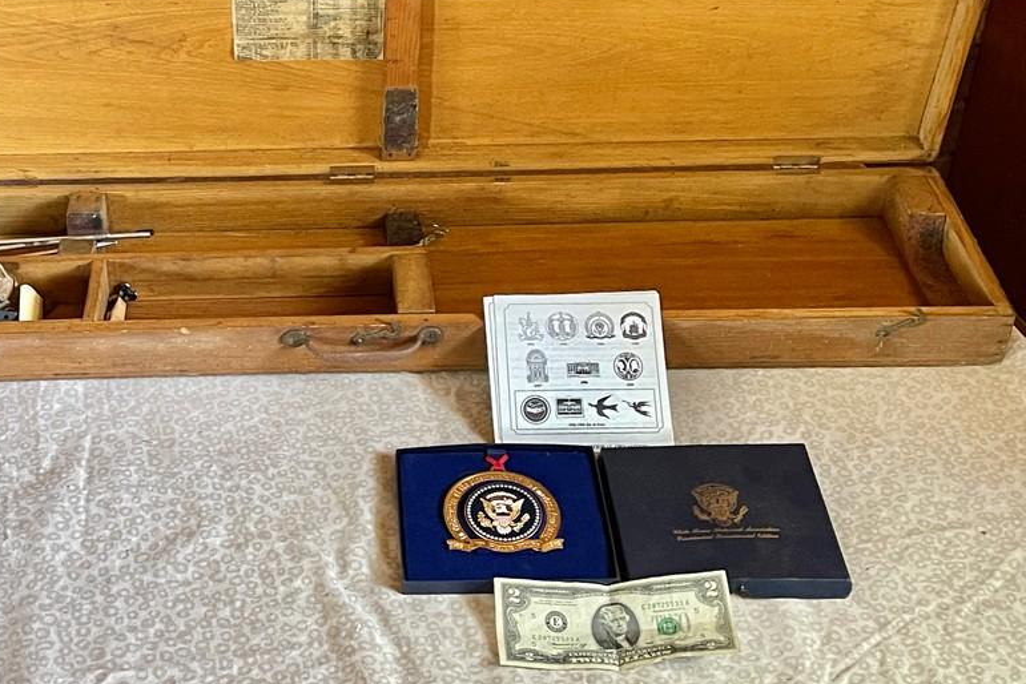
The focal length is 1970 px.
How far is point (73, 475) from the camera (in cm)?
134.2
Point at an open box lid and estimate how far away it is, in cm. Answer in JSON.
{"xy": [346, 68], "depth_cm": 150.1}
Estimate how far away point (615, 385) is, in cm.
137.5
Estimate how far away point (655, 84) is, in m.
1.525
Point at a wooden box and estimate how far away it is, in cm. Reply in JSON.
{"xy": [349, 144], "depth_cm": 153.9}
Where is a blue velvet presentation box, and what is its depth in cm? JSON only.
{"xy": [725, 518], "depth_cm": 130.2}
